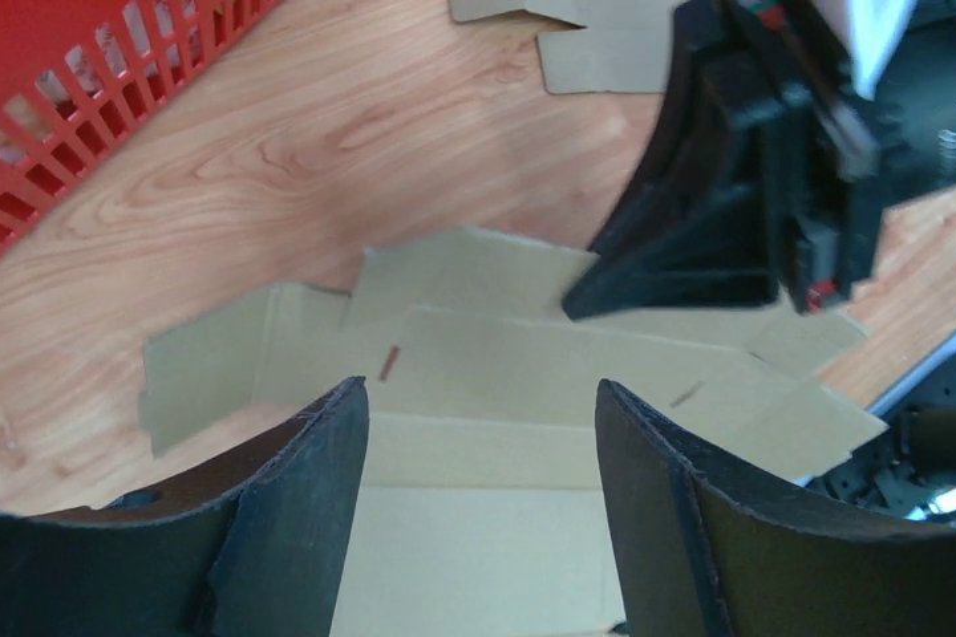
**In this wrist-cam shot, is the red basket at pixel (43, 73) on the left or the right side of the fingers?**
left

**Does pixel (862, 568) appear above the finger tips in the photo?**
no

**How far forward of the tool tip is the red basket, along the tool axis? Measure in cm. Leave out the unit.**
13.3

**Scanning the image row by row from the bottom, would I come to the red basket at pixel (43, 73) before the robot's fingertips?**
no

